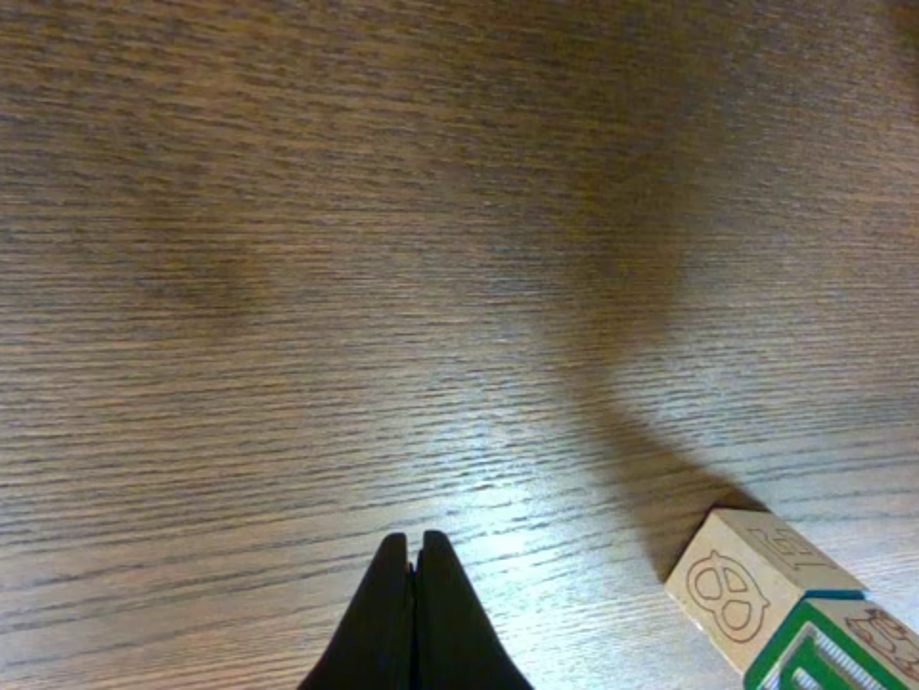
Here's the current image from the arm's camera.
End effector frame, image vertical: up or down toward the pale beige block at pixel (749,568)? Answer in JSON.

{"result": "down"}

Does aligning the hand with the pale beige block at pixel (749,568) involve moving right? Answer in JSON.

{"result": true}

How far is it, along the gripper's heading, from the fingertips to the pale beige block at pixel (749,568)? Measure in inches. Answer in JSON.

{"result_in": 2.0}

